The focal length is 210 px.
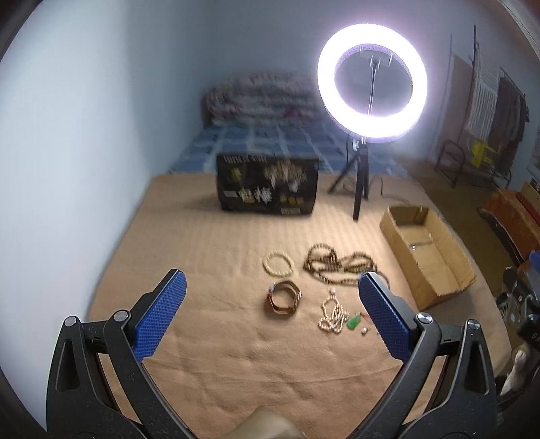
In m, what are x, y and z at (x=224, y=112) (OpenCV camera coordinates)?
(-0.258, -0.565, 1.054)

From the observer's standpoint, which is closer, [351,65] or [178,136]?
[351,65]

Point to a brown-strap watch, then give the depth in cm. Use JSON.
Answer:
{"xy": [284, 299], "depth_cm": 33.4}

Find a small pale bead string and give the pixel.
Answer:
(331,312)

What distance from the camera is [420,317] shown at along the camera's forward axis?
0.062 meters

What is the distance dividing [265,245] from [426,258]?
1.279ft

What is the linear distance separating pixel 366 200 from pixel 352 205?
61mm

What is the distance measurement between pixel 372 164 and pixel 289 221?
0.551 metres

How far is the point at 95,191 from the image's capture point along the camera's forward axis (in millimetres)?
331

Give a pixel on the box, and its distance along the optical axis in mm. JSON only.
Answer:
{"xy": [427, 253], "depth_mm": 400}

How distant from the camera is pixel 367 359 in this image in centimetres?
24.2

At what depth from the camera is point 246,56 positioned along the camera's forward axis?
1.168 m

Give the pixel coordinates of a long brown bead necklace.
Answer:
(338,263)

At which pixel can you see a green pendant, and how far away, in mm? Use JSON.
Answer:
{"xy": [353, 323], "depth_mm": 295}

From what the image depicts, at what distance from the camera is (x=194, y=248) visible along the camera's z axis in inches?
16.15

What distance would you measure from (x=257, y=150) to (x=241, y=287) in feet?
2.060

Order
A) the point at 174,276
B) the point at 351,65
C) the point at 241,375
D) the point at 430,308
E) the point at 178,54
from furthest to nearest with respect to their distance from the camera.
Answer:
the point at 178,54 → the point at 351,65 → the point at 430,308 → the point at 241,375 → the point at 174,276

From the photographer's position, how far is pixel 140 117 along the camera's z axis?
1.572 ft

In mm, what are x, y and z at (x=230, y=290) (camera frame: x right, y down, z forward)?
(-71, 136, 342)

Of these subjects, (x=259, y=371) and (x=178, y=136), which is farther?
(x=178, y=136)

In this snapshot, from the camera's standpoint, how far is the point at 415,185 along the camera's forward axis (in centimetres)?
67.9

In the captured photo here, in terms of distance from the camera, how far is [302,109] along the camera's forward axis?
43.00 inches

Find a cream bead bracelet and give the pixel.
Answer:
[277, 262]
